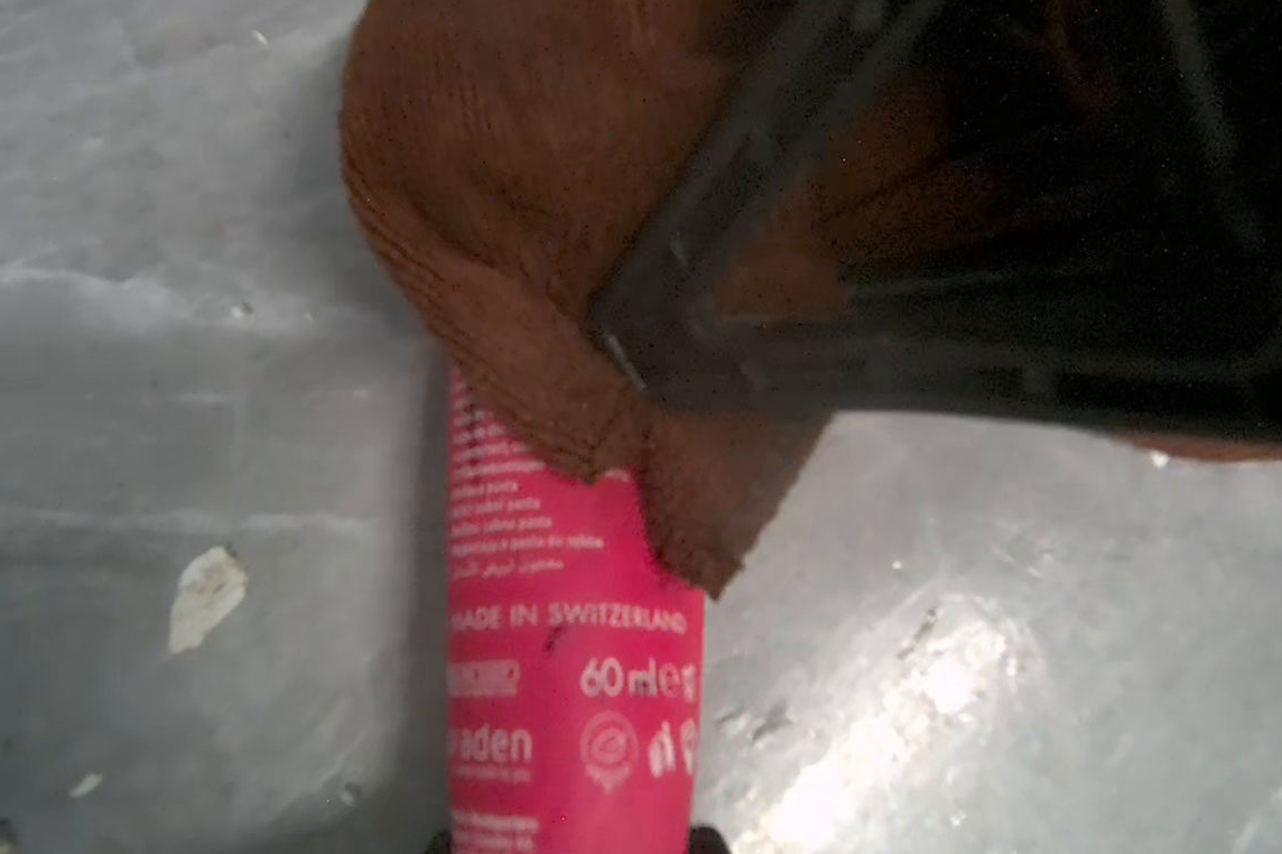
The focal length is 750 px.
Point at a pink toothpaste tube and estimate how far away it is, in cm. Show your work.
Pixel: (573, 695)
Edge pixels: (447, 741), (698, 742)
Size in pixels = √((698 - 447)² + (742 - 741)²) = 251 px
Real size ≈ 3.0 cm
Depth = focal length × real size / size in pixels = 750 × 3.0 / 251 = 9.0 cm
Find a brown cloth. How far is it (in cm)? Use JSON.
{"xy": [538, 115], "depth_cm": 9.0}
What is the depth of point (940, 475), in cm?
11.5
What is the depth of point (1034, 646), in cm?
11.2
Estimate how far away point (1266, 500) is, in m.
0.12
